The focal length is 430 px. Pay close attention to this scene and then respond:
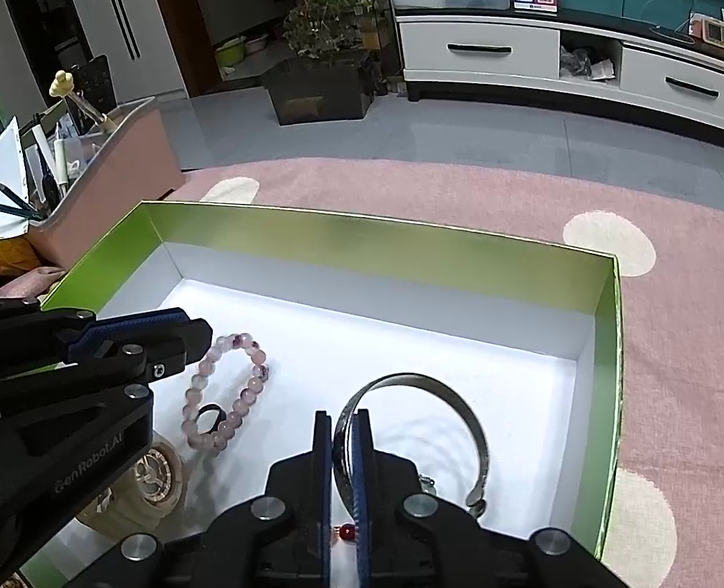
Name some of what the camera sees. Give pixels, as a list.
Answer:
- pink bead bracelet [229, 394]
- silver bangle [419, 385]

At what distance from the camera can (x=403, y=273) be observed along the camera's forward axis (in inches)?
8.22

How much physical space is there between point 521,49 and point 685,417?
1531 mm

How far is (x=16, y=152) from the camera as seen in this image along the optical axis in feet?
1.110

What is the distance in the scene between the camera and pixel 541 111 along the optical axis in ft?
4.758

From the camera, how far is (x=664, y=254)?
25.0 centimetres

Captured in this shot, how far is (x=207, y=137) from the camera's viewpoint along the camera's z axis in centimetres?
174.2

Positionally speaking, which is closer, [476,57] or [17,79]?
[476,57]

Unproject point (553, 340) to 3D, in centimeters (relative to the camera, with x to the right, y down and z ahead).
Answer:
(9.7, 2.3, 19.9)

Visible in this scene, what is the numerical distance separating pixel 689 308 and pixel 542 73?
4.788 feet

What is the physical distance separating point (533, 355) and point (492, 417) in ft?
0.141

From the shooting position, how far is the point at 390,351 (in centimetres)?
22.8

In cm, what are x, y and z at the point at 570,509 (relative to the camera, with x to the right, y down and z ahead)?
(7.6, 7.6, 12.6)

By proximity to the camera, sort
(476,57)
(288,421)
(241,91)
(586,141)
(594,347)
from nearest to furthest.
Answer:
(594,347) < (288,421) < (586,141) < (476,57) < (241,91)

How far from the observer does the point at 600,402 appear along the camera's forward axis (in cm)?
13.2

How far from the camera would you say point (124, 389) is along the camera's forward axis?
3.99 inches

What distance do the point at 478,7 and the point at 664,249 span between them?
1.449 metres

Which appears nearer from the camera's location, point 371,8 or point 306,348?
point 306,348
